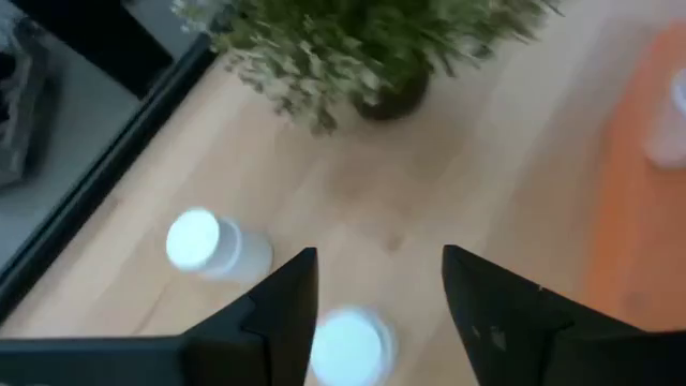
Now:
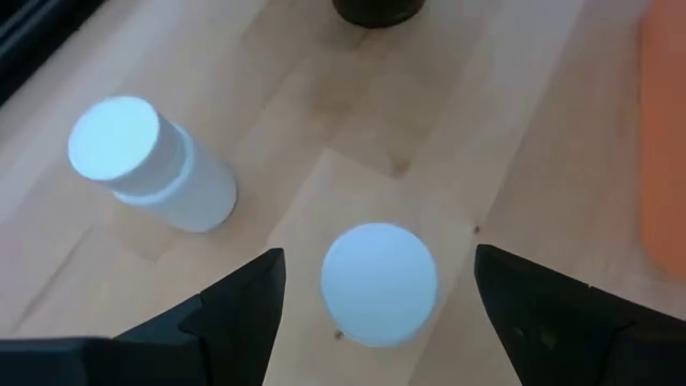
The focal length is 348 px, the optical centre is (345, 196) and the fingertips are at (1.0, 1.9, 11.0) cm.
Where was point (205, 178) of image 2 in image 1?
[249, 253]
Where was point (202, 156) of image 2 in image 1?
[246, 238]
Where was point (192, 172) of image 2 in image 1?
[240, 253]
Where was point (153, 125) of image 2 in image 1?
[216, 229]
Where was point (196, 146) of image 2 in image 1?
[242, 233]
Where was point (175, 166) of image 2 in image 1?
[229, 251]
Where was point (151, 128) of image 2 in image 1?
[214, 231]
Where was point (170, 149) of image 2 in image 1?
[226, 242]
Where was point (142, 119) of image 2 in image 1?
[208, 225]
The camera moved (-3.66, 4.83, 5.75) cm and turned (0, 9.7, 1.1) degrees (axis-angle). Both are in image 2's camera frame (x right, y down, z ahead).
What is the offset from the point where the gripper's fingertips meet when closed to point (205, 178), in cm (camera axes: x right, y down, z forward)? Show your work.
Same point in image 1: (249, 253)
Lens distortion: small
With the camera's turn undone = (249, 253) rotated by (0, -9.7, -1.1) degrees = (183, 259)
Shift in y = 259 − 178 = 81 px
Pixels from centre = 259 − 196 = 63 px
Depth = (focal length × move down − pixels from centre × move ahead) ÷ shift = (348 × 4.83 − 63 × 5.75) ÷ 81 = (1680.84 − 362.25) ÷ 81 = 1318.59 ÷ 81 = 16.3 cm
Right of the camera = (x − centre x) × depth ÷ focal length = (205 − 345) × 16.3 ÷ 348 = -6.6 cm
Down from the camera = (y − centre y) × depth ÷ focal length = (178 − 196) × 16.3 ÷ 348 = -0.8 cm
From the fingertips = (right, down, depth) − fingertips = (-6.6, -0.8, 16.3) − (1.0, 1.9, 11.0) = (-7.6, -2.7, 5.3) cm
Would closing now pinch that exact spot? no
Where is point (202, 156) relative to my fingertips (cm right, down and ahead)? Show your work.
Same point in image 1: (246, 238)
Lens distortion: small
With the camera's turn undone = (246, 238) rotated by (0, -9.7, -1.1) degrees = (179, 243)
Shift in y = 243 − 156 = 87 px
Pixels from centre = 243 − 196 = 47 px
Depth = (focal length × move down − pixels from centre × move ahead) ÷ shift = (348 × 4.83 − 47 × 5.75) ÷ 87 = (1680.84 − 270.25) ÷ 87 = 1410.59 ÷ 87 = 16.2 cm
Right of the camera = (x − centre x) × depth ÷ focal length = (202 − 345) × 16.2 ÷ 348 = -6.7 cm
Down from the camera = (y − centre y) × depth ÷ focal length = (156 − 196) × 16.2 ÷ 348 = -1.9 cm
From the fingertips = (right, down, depth) − fingertips = (-6.7, -1.9, 16.2) − (1.0, 1.9, 11.0) = (-7.7, -3.8, 5.2) cm
Would closing now pinch that exact spot? no
